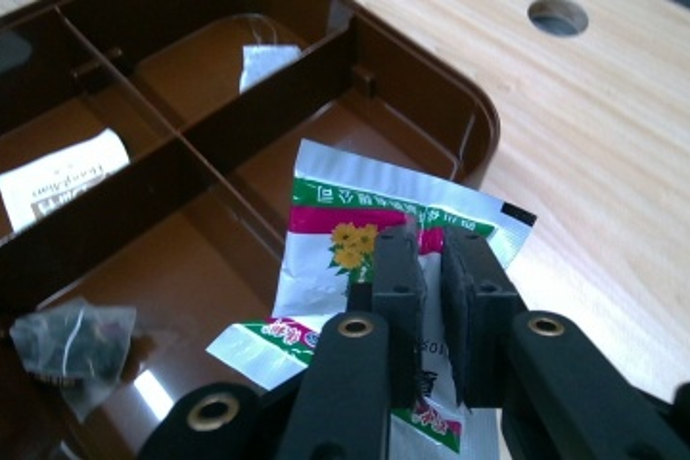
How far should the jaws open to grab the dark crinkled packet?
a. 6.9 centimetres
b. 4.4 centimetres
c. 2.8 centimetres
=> b. 4.4 centimetres
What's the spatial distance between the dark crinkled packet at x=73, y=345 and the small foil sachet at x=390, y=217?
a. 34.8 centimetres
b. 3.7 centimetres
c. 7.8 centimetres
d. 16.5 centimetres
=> d. 16.5 centimetres
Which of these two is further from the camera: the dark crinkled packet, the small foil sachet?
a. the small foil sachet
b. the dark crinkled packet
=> b. the dark crinkled packet
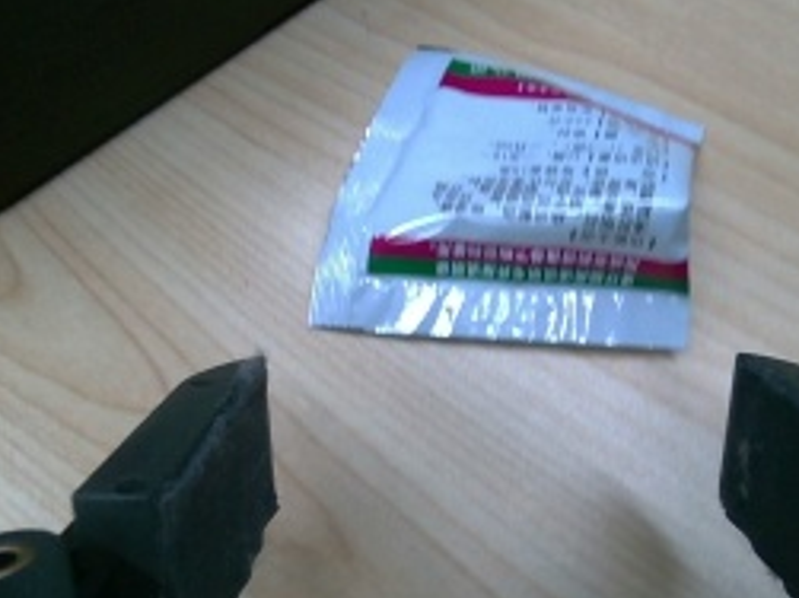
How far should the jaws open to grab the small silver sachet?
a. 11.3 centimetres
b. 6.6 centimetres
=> b. 6.6 centimetres
